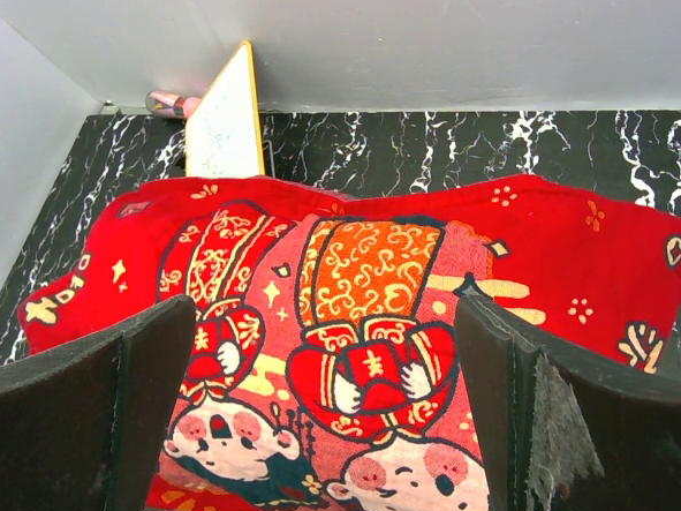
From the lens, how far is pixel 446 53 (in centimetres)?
60.2

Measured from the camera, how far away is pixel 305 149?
2.411 ft

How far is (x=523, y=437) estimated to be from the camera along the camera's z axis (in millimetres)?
96

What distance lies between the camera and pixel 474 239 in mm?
404

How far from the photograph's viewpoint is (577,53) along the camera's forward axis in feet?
1.800

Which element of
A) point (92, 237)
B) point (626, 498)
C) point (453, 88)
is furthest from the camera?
point (453, 88)

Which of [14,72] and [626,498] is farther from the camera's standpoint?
[14,72]

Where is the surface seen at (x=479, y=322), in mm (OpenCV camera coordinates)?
(38, 18, 124)

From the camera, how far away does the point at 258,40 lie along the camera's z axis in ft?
2.199

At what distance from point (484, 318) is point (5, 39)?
99.0cm

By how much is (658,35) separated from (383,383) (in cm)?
50.2

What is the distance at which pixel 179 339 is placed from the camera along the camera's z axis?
134 millimetres

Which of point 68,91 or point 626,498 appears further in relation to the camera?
point 68,91

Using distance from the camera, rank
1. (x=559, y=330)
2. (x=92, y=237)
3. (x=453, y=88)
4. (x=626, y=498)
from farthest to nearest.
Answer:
(x=453, y=88), (x=92, y=237), (x=559, y=330), (x=626, y=498)

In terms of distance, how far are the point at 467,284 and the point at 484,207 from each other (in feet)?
0.344

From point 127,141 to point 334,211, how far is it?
568 millimetres

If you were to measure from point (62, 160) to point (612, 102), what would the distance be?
0.973 metres

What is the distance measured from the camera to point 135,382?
105 mm

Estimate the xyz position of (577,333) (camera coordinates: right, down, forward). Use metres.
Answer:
(0.190, 0.063, 0.357)

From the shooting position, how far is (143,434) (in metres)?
0.110

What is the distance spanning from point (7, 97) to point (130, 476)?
946 mm

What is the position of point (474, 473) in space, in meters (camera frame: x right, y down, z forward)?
(0.099, 0.162, 0.334)

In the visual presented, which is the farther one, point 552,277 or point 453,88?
point 453,88
